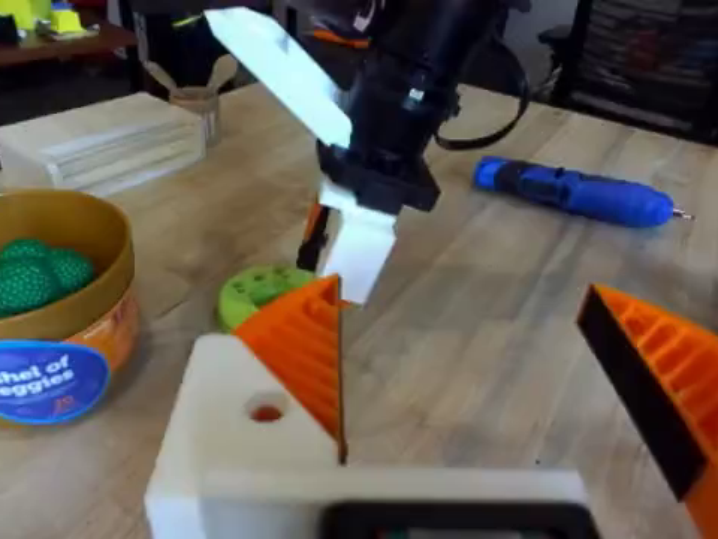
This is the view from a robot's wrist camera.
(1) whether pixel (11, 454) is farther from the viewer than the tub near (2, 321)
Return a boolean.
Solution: true
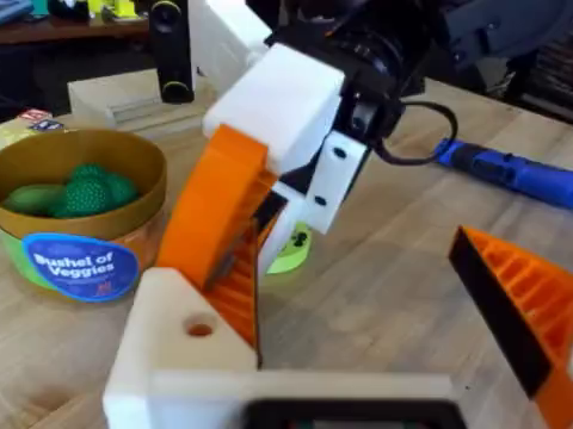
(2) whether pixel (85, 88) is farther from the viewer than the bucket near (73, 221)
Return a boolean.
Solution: true
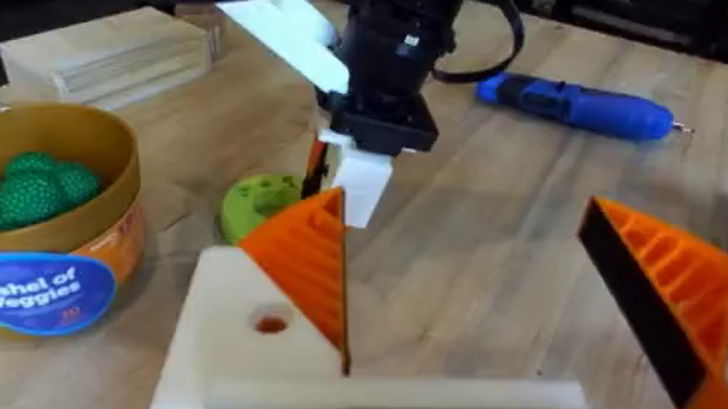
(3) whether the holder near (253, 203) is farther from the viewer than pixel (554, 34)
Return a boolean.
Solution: false
